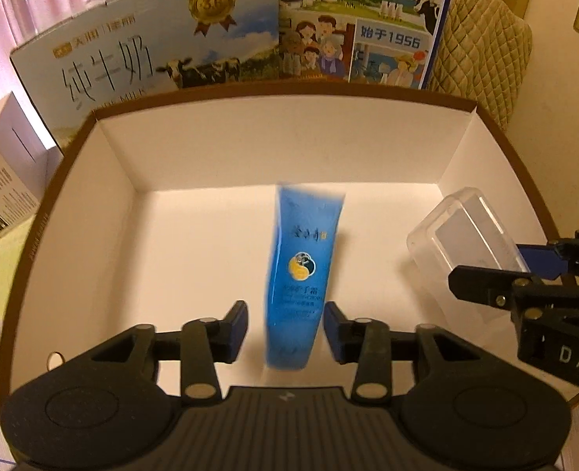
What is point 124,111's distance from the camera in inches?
7.84

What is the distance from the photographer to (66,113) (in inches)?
8.35

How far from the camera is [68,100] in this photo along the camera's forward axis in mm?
204

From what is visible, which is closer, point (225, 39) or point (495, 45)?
point (225, 39)

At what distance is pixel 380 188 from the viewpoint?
0.292 meters

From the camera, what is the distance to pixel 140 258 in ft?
0.820

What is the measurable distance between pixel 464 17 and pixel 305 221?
0.520 m

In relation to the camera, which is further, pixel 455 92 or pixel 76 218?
pixel 455 92

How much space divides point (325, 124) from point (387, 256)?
0.418 ft

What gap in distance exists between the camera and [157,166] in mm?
258

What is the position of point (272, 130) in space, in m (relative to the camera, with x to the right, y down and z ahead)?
(-0.014, -0.087, 0.233)

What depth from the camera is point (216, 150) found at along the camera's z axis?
24.8cm

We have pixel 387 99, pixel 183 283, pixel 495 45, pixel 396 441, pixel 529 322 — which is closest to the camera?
pixel 396 441

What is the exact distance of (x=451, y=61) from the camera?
1.327 feet

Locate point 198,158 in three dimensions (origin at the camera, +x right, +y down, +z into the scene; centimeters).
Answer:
(-8.4, -7.1, 25.4)

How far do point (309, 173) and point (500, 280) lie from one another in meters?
0.207

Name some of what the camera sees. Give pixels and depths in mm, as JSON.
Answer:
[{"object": "open white box", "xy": [279, 143], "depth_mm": 246}]

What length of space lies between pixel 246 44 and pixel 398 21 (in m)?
0.183
